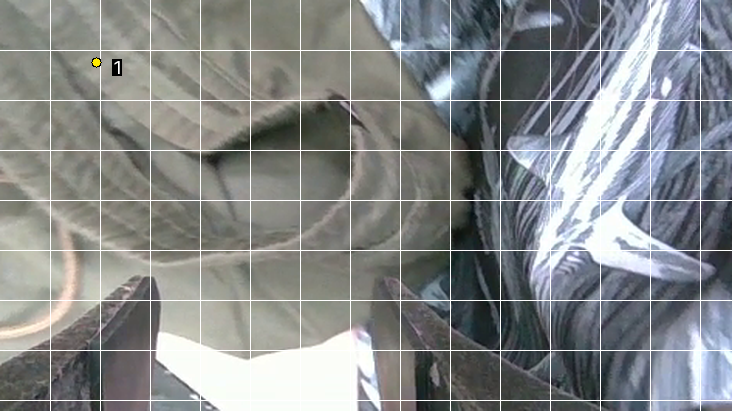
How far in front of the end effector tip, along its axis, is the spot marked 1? 166mm.
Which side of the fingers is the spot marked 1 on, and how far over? Left: 84mm.
